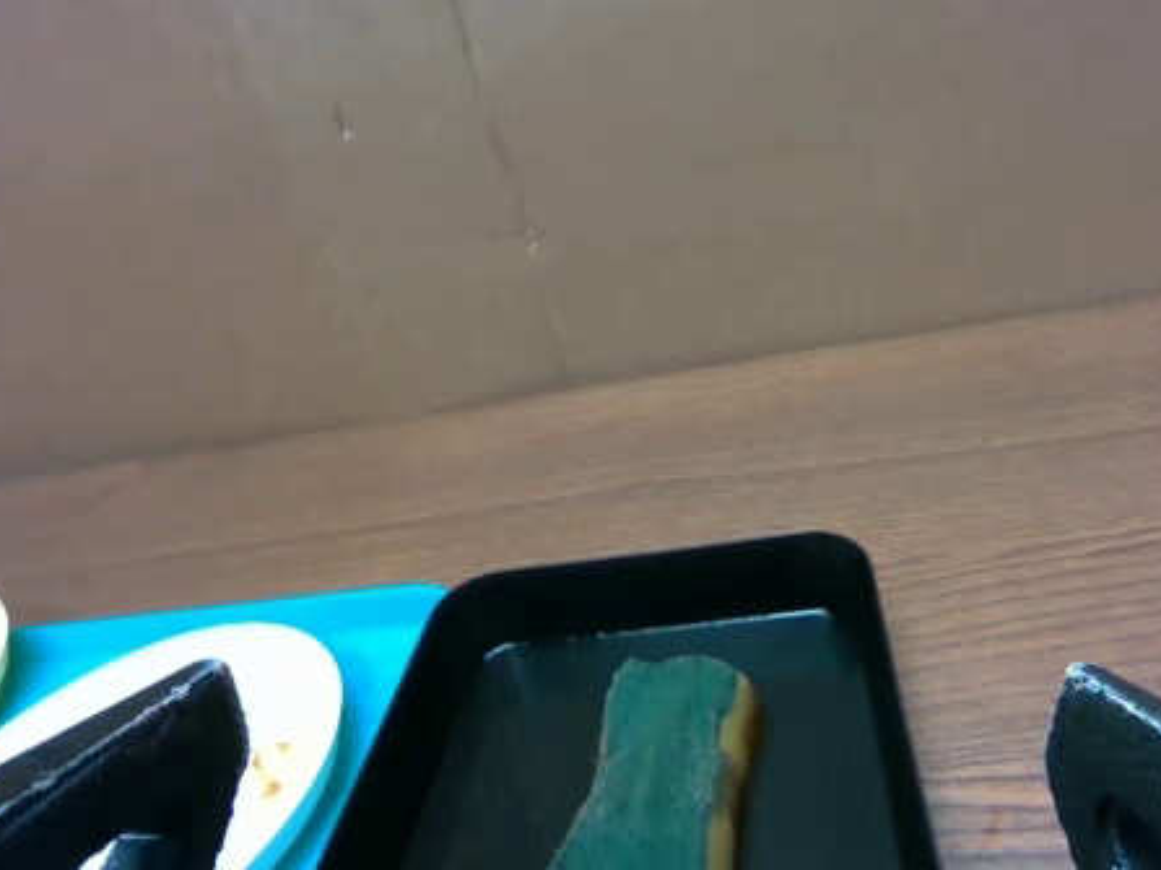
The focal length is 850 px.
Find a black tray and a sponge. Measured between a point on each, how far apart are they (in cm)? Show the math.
Black tray: pixel (474, 783), depth ~ 32.0 cm
Sponge: pixel (681, 705), depth ~ 30.0 cm
Gap in the image plane ~ 8.7 cm
Depth gap = 32.0 - 30.0 = 2.0 cm
Total distance = sqrt(gap in the image plane**2 + depth gap**2) = sqrt(8.7**2 + 2.0**2) = 8.9 cm
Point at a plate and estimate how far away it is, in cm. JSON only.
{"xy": [281, 666], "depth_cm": 38.9}
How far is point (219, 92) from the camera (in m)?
0.571
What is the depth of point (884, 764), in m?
0.287
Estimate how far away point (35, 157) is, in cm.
60.8
